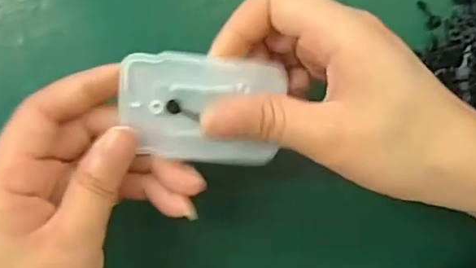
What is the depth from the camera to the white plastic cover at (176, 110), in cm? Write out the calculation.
Opposite edges: (119, 74), (287, 92)
Physical size across the view ~ 7.1 cm
Size in pixels = sqrt((287 - 119)**2 + (92 - 74)**2) = 169 px
Focal length ~ 540 px
Depth = focal length * physical size / size in pixels = 540 * 7.1 / 169 = 22.7 cm
